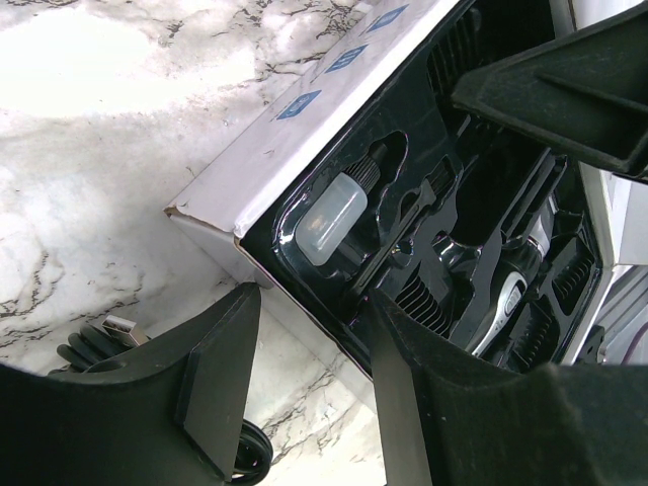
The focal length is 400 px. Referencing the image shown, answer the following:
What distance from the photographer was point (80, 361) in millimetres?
122

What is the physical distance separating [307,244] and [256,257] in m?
0.020

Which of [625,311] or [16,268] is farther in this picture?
[625,311]

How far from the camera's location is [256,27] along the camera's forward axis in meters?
0.164

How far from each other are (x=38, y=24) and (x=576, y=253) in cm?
32.7

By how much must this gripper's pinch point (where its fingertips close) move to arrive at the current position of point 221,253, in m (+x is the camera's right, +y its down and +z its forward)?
(-0.032, -0.017, -0.004)

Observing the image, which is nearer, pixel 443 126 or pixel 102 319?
pixel 102 319

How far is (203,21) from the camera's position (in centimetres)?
15.1

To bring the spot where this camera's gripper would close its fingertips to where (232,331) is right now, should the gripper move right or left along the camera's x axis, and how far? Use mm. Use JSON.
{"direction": "left", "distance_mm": 20}

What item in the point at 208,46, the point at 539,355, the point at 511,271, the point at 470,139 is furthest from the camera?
the point at 539,355

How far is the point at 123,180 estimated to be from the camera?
0.472ft

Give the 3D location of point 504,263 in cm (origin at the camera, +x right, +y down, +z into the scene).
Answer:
(10.5, 0.9, 23.3)

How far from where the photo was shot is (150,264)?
15.5 cm

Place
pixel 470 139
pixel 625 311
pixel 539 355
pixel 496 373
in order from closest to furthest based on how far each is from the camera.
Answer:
pixel 496 373
pixel 470 139
pixel 539 355
pixel 625 311

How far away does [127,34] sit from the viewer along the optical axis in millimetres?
136

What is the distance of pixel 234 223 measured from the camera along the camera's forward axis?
10.8 cm

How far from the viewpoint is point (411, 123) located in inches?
6.08

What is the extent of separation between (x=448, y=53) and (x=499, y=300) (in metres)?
0.139

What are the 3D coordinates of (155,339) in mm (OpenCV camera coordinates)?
(-40, 21, 92)

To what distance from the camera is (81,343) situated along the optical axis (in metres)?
0.123

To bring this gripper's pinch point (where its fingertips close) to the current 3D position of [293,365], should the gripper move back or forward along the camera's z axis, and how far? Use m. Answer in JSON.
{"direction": "forward", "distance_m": 0.059}

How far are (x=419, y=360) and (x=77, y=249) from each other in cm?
12.4

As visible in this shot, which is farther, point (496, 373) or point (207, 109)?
point (207, 109)

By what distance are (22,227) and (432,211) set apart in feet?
0.502

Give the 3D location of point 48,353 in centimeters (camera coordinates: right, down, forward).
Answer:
(-9.8, 3.7, 13.8)

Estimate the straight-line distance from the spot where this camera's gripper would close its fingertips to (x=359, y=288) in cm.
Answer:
1.9

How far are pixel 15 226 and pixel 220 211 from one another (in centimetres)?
7.0
